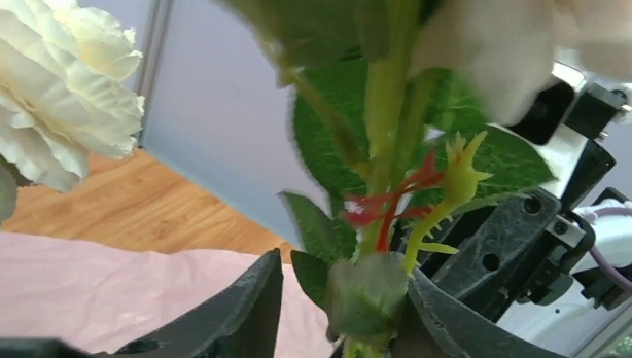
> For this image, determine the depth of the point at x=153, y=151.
41.1 inches from the camera.
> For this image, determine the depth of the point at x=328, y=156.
4.6 inches from the camera.
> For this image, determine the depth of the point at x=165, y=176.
36.1 inches from the camera.
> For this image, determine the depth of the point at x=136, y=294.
25.5 inches from the camera.
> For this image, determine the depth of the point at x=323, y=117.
4.3 inches from the camera.
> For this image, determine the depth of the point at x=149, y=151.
41.3 inches from the camera.
